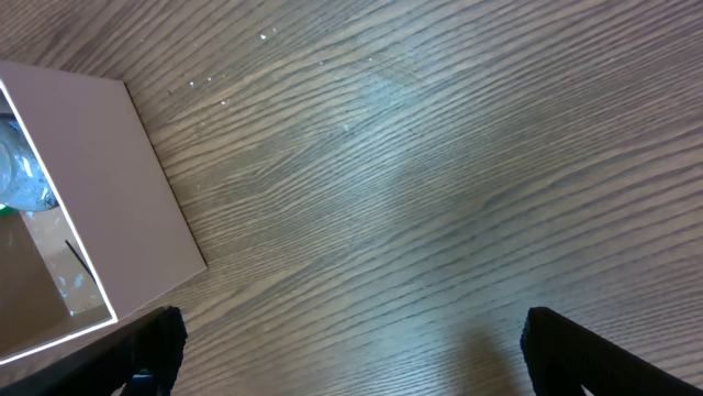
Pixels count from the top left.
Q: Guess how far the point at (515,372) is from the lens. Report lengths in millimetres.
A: Roughly 285 mm
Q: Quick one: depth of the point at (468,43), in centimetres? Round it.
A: Roughly 25 cm
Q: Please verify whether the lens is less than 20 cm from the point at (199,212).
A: No
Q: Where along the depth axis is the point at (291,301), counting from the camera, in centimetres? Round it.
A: Roughly 32 cm
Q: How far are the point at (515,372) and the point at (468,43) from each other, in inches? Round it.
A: Roughly 10 in
